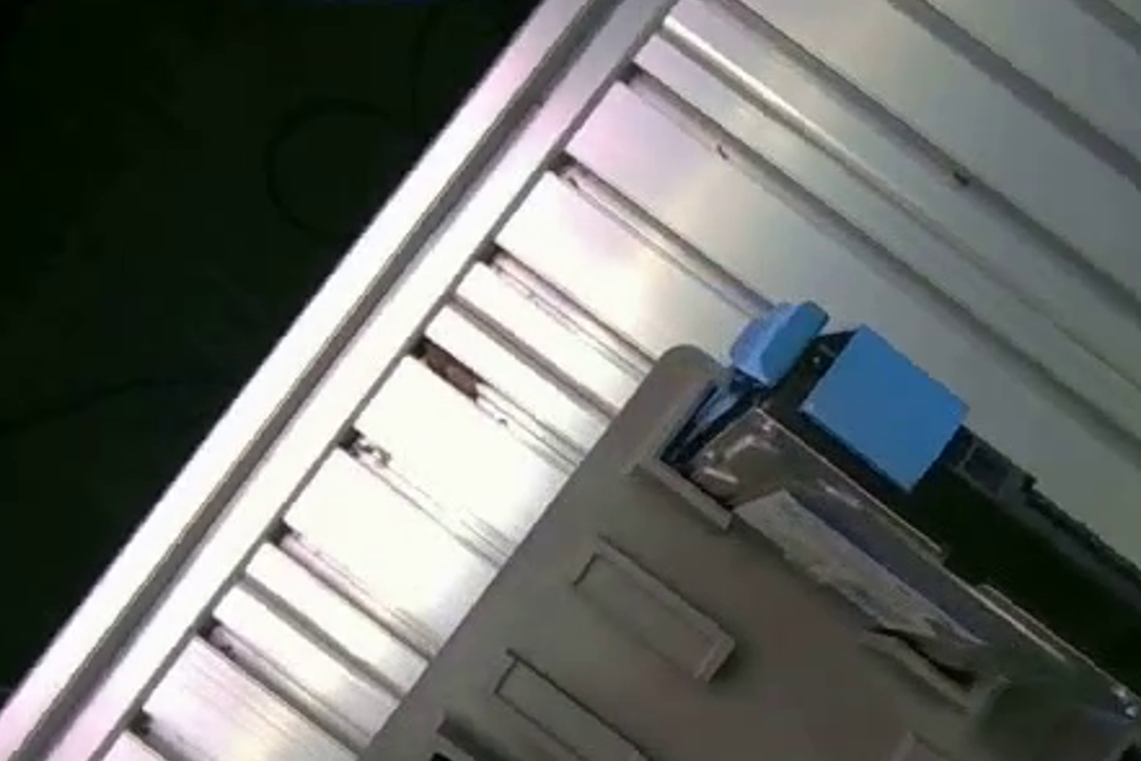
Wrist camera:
Question: How wide does the blue block located at (875, 399) measure in cm? Just the number.
Answer: 2.6

Question: distance camera the blue block located at (875, 399)
Use cm. Just the number.
Answer: 19.2

